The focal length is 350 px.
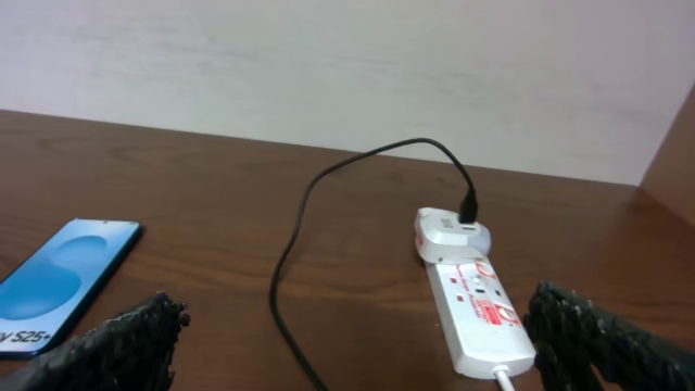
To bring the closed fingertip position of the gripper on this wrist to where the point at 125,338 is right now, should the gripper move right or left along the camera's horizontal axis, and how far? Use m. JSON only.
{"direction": "left", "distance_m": 0.047}

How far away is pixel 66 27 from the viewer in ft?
1.74

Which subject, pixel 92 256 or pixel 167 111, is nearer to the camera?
pixel 92 256

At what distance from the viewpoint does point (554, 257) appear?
1.382ft

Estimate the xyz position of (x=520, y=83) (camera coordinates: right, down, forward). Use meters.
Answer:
(0.280, -0.177, 0.556)

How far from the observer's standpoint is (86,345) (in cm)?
6.9

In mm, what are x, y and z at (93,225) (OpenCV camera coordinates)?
(-256, 32, 358)

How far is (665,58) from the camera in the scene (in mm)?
535

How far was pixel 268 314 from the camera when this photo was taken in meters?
0.30

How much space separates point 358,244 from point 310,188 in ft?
0.40

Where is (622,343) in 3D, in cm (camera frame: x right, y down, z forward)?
(5.0, 2.7, 6.3)

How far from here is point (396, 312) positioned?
1.054 ft

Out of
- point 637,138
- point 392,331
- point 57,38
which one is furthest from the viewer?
point 637,138

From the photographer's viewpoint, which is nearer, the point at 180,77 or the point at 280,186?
the point at 280,186

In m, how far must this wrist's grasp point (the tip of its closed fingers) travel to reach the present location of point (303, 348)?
0.20

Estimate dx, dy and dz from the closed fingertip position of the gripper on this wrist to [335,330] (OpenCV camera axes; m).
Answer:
(-0.008, 0.080, 0.201)

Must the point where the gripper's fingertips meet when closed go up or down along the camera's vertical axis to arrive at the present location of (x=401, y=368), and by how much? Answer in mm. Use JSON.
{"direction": "down", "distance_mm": 101}

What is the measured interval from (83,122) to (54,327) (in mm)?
454

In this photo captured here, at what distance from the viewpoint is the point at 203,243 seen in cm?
36.7

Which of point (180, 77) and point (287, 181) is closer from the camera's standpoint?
point (287, 181)

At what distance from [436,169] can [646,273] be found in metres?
0.30

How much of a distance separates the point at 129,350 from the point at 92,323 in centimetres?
25.7

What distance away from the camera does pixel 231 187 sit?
1.533 ft

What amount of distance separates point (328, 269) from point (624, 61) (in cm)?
55.9

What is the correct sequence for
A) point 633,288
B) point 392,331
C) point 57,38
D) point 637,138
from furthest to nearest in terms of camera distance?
point 637,138 > point 57,38 > point 633,288 > point 392,331

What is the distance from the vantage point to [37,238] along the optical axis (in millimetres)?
344

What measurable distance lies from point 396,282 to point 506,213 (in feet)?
0.77
